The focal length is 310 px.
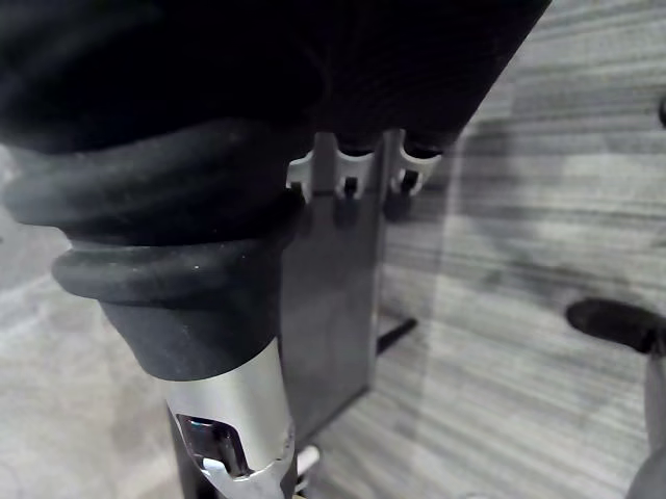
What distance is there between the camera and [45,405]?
23.9 cm

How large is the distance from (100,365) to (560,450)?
2.482 feet

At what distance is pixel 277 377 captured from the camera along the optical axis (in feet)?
0.264

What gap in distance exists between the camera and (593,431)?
1.757ft

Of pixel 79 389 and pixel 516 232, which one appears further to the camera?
pixel 516 232

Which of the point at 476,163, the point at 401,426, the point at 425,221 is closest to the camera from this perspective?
the point at 476,163

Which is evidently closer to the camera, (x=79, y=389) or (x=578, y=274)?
(x=79, y=389)

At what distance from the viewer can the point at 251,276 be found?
0.199 ft

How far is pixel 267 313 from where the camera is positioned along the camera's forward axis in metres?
0.069

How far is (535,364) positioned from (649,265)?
9.51 inches

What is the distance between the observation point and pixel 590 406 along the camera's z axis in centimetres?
53.1

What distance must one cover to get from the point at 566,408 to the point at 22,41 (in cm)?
75.8

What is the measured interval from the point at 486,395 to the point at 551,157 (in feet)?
1.561

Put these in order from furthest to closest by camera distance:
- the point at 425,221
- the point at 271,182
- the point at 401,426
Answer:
the point at 401,426 > the point at 425,221 > the point at 271,182

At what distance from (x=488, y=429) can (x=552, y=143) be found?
57.9cm

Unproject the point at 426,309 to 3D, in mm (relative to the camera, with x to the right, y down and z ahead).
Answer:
(227, 111, 707)

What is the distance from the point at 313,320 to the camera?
1.461ft

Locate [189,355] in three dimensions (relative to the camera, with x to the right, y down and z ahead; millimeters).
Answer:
(-27, 19, 63)

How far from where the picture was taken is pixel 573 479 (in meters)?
0.575

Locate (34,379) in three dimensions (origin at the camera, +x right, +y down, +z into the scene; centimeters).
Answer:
(-21.8, 9.0, 23.1)

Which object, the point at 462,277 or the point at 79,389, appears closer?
the point at 79,389

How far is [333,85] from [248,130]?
1.26 inches

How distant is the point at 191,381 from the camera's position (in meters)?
0.066
